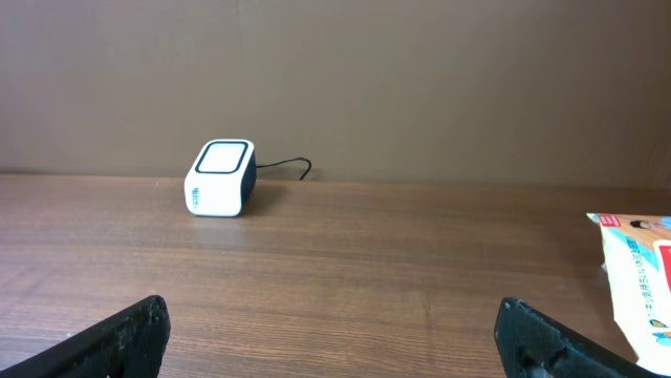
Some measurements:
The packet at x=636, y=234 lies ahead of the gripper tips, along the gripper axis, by 23.9 cm.
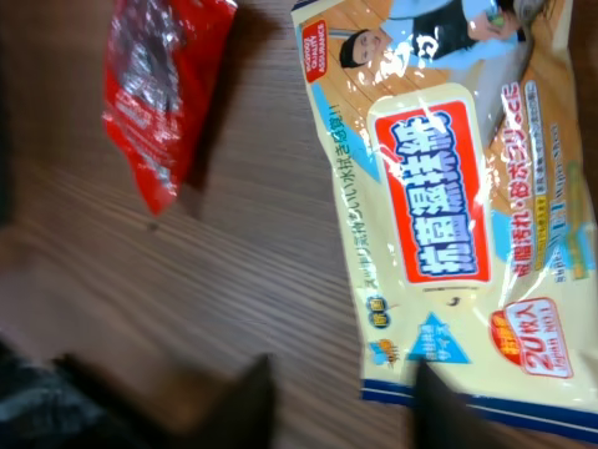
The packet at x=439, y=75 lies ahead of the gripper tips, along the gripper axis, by 10.6 cm.
